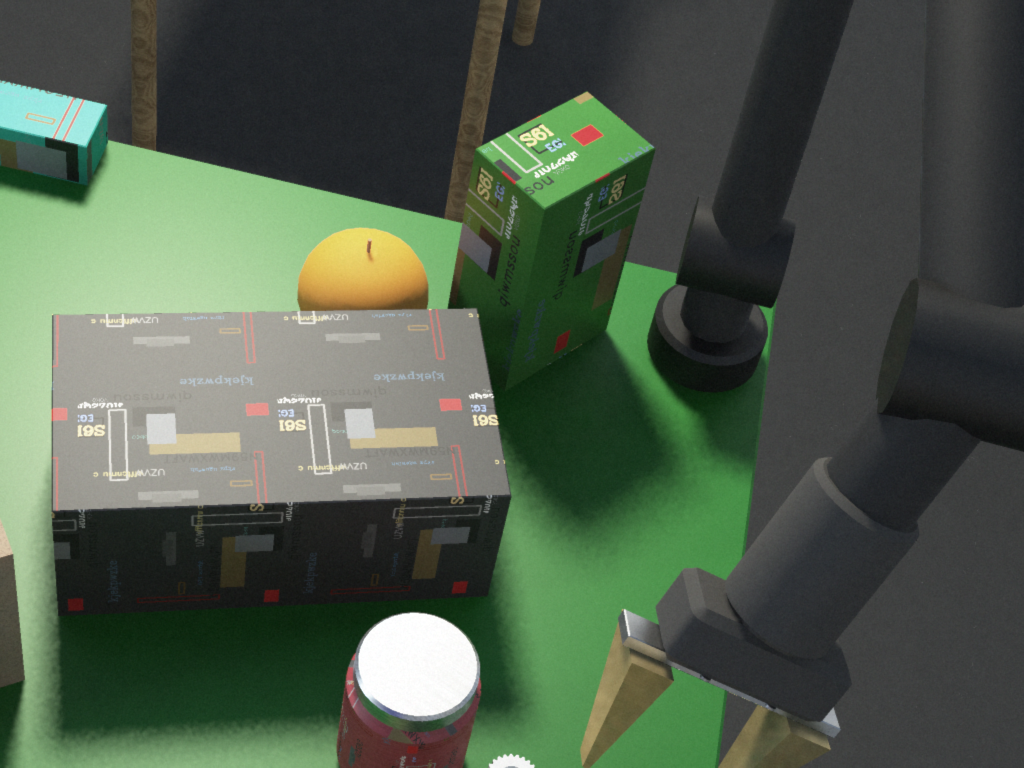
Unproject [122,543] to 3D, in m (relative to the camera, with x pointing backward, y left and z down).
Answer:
(-1.025, 0.208, 0.085)

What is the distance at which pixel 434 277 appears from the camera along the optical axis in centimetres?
127.8

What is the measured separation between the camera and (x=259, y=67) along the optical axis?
239.8 cm

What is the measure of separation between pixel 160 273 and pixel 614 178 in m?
0.314

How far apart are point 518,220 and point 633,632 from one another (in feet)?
1.202

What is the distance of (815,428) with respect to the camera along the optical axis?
2.146 metres

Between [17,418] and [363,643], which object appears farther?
[17,418]

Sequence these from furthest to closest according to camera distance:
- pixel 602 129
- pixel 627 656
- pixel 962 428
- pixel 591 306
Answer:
pixel 591 306, pixel 602 129, pixel 627 656, pixel 962 428

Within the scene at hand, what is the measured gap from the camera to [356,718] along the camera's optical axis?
0.976 m

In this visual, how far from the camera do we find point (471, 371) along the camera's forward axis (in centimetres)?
109.7

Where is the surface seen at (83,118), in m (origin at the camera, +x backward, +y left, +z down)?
(-1.275, 0.285, -0.177)

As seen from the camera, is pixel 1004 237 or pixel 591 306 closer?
pixel 1004 237

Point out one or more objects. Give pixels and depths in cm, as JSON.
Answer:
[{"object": "box", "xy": [272, 459], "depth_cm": 103.7}]

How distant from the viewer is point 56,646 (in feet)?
3.471

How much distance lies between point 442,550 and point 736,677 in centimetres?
29.2

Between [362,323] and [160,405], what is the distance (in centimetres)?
13.0

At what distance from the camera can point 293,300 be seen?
124.7cm

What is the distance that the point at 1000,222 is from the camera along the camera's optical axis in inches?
30.18
